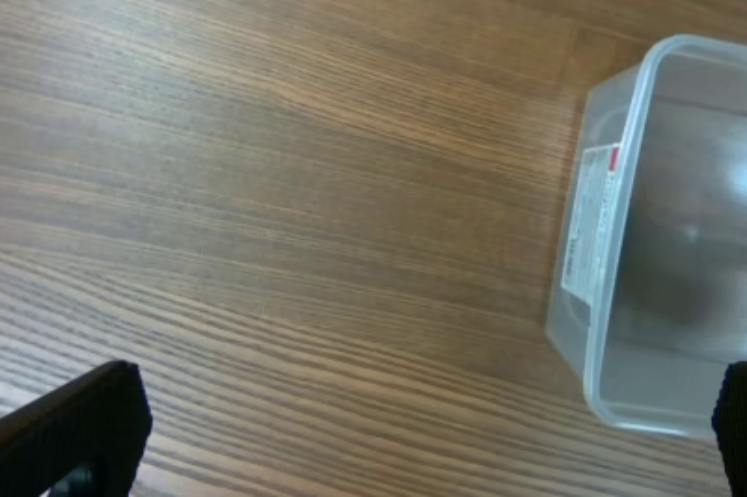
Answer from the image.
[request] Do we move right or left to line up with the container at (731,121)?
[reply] right
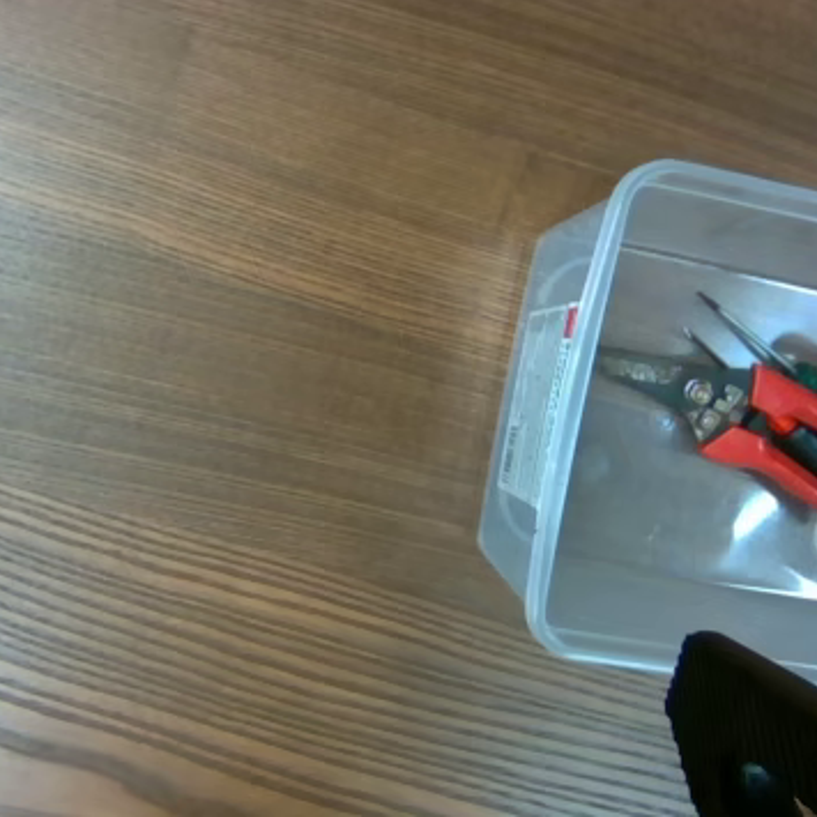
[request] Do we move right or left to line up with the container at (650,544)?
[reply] right
